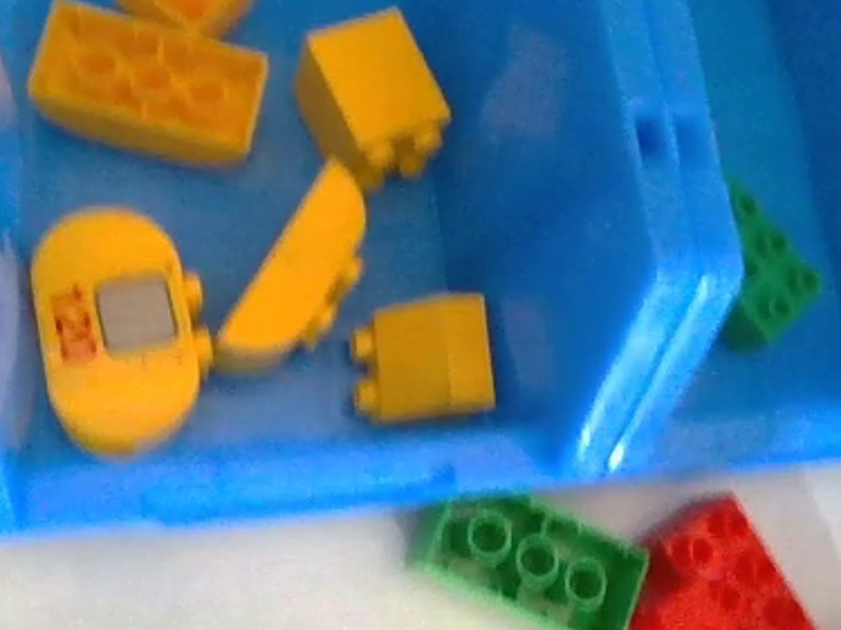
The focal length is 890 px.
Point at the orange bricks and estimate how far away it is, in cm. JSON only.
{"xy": [140, 77], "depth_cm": 25.3}
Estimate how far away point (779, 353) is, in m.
0.308
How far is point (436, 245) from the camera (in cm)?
28.7
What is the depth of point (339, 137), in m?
0.265
